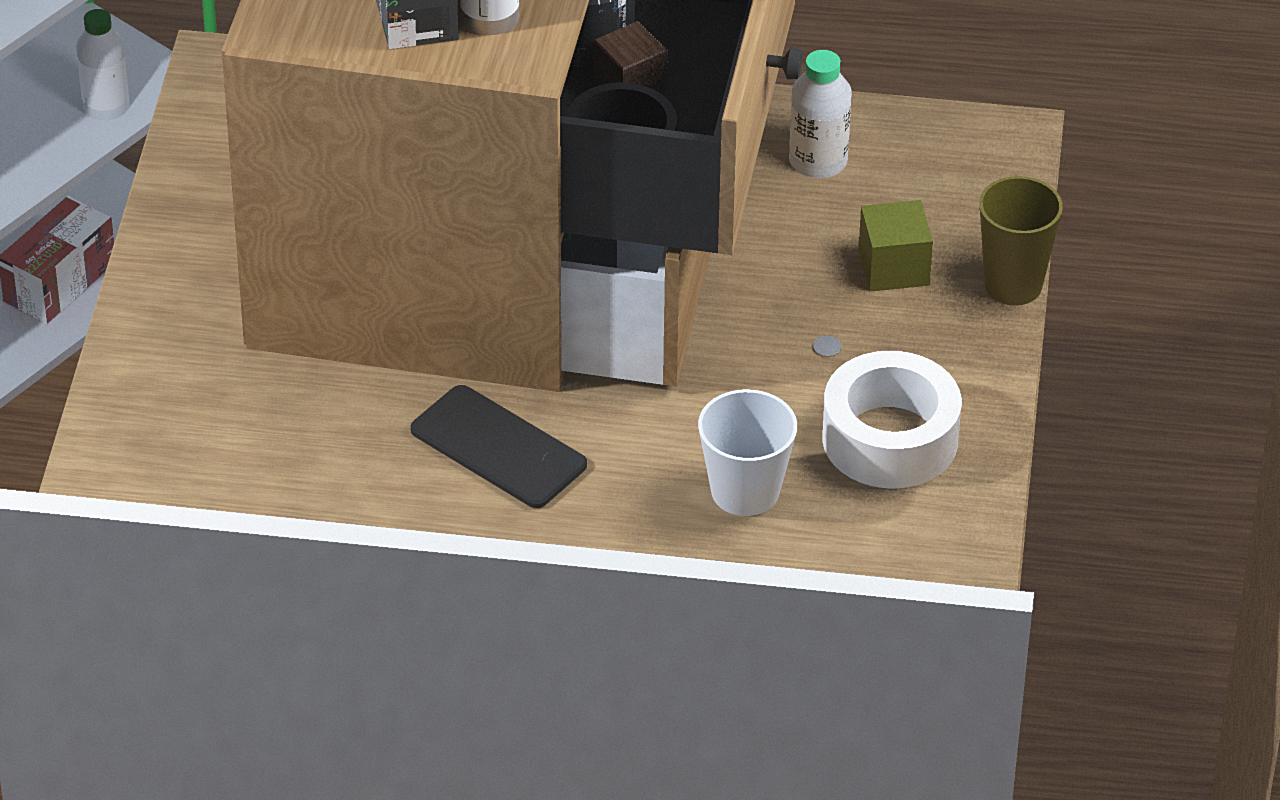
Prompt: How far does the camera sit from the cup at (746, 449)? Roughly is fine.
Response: Roughly 3.8 meters.

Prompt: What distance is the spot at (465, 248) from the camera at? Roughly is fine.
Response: 3.8 meters from the camera.

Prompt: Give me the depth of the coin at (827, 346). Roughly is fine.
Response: Somewhere near 3.9 meters.

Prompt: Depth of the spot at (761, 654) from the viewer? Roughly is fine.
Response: Somewhere near 3.6 meters.

